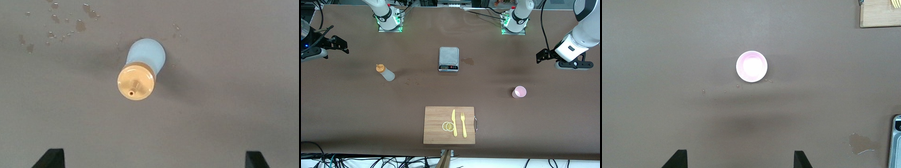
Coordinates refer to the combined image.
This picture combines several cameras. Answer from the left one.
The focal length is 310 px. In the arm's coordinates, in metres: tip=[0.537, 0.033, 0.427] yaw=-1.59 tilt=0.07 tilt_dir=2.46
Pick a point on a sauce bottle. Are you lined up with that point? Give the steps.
Sauce bottle: at (142, 67)
Where the gripper would land: (179, 37)
Error right in the picture ≈ -0.050 m
Error up in the picture ≈ -0.018 m
Picture right, in the arm's axes = (cos(yaw), sin(yaw)) = (cos(-1.59), sin(-1.59)) = (-0.019, -1.000)
Picture up, in the arm's axes = (-sin(yaw), cos(yaw)) = (1.000, -0.019)
Move = error right * picture right + error up * picture up = -0.050 * (-0.019, -1.000) + (-0.018) * (1.000, -0.019) = (-0.017, 0.050) m
Target = tip + move = (0.537, 0.033) + (-0.017, 0.050) = (0.520, 0.083) m
Length of the move = sqrt((-0.017)^2 + 0.050^2) = 0.053 m
Lined up (within 0.02 m)? 0.053 >= 0.02, so no
